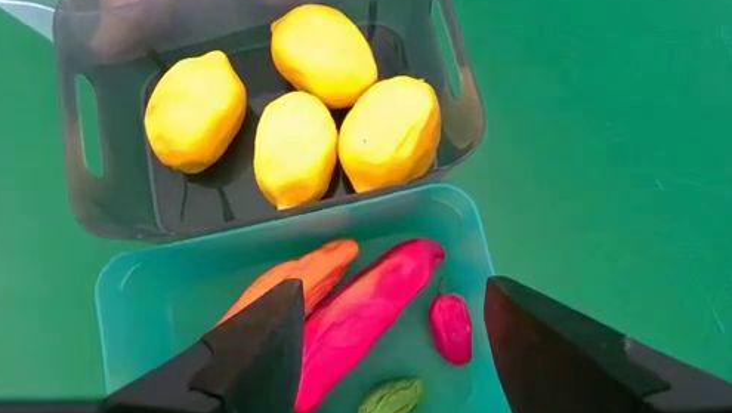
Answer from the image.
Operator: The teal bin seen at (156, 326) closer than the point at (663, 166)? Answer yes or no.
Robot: yes
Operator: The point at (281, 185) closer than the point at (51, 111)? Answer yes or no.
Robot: yes
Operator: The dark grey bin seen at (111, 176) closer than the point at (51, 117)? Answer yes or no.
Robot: yes
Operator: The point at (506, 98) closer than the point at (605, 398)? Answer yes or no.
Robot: no
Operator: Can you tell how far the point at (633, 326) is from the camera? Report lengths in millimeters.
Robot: about 303 millimeters
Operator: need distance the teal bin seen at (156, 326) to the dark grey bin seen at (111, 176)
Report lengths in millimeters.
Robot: about 89 millimeters
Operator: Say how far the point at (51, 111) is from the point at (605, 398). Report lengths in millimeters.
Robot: about 381 millimeters
